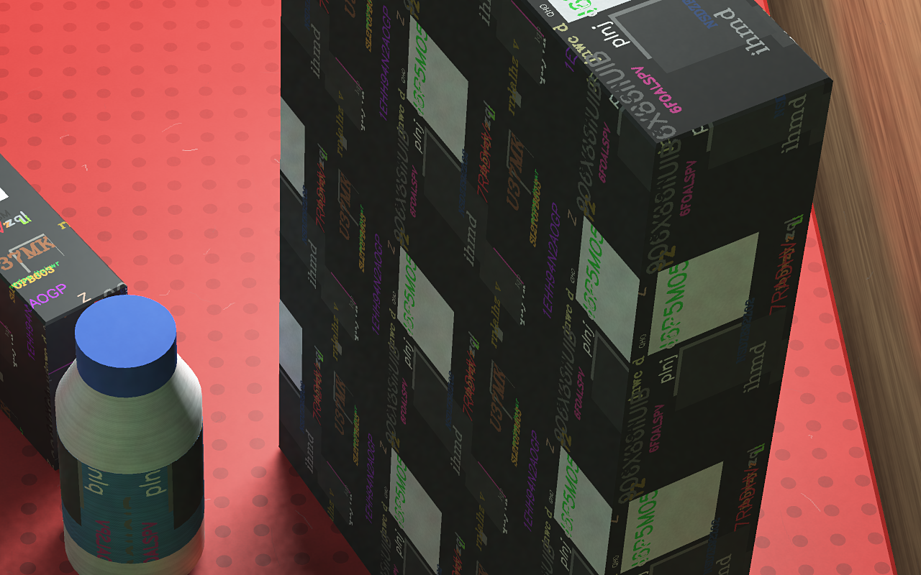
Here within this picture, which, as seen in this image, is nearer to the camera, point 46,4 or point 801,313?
point 801,313

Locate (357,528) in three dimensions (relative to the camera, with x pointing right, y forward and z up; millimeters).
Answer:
(-32, 1007, -76)

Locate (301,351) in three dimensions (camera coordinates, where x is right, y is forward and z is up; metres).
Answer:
(-0.050, 0.996, -0.020)

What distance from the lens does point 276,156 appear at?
3.756ft

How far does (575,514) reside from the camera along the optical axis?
2.797 feet

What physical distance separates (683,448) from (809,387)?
255 mm

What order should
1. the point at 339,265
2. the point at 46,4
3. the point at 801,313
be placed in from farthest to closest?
the point at 46,4
the point at 801,313
the point at 339,265

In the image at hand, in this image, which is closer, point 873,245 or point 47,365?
point 47,365

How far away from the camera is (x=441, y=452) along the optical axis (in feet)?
3.025

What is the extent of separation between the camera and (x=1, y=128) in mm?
1149

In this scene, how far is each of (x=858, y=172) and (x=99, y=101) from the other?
0.908 ft

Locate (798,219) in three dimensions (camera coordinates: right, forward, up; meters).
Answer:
(0.083, 0.789, 0.017)

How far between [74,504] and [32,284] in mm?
71

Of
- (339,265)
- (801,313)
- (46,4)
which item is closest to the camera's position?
(339,265)

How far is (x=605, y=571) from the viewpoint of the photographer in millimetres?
849

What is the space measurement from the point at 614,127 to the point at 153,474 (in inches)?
10.37

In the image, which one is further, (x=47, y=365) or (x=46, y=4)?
(x=46, y=4)

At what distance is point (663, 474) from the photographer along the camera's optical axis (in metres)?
0.833

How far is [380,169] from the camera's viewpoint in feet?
2.916

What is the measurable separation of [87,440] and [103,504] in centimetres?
2.7

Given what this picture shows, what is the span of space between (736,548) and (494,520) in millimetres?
72

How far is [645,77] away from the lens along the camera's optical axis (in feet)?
2.478

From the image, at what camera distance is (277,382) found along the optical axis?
1.068m
